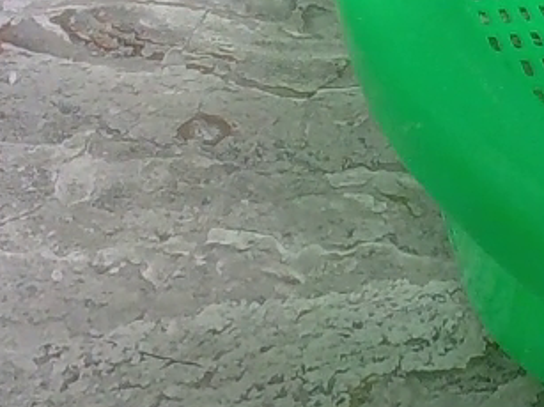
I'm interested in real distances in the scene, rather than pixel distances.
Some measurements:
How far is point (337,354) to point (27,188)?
Around 91 millimetres.
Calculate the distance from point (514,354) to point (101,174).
Looks like 112 millimetres.
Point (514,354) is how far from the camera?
Depth: 144 millimetres.
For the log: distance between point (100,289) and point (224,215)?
The distance is about 35 millimetres.
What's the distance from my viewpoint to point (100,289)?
The camera is 166 millimetres from point (100,289).
